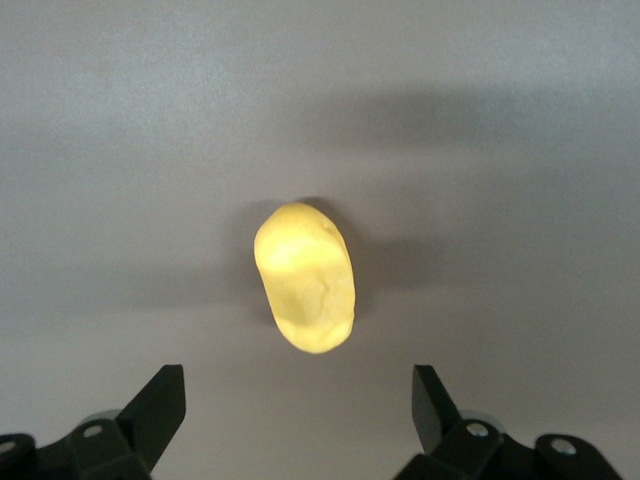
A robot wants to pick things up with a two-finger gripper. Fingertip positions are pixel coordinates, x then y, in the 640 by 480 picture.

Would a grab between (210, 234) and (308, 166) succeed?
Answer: No

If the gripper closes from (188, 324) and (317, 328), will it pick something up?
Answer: No

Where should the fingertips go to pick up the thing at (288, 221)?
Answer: [[253, 280], [368, 257]]

